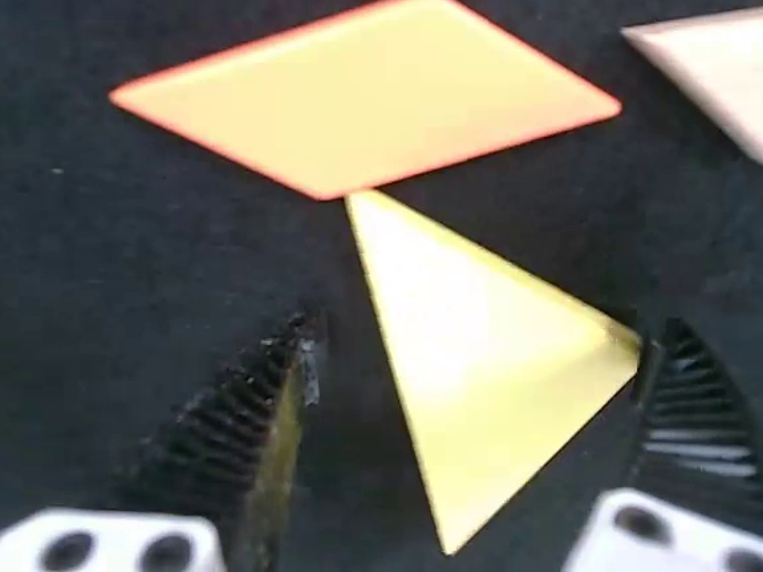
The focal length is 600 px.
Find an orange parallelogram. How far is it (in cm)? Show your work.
Position in the image: (362, 93)
Endpoints: (339, 14), (389, 182)
Apparent span = √((389 − 339)² + (182 − 14)²) = 175 px
True span ≈ 2.8 cm
Distance = focal length × true span / apparent span = 600 × 2.8 / 175 = 9.6 cm
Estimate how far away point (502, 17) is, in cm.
9.6
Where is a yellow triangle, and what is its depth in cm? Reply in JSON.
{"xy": [488, 373], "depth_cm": 12.7}
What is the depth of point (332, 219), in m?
0.110
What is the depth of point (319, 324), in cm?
11.8
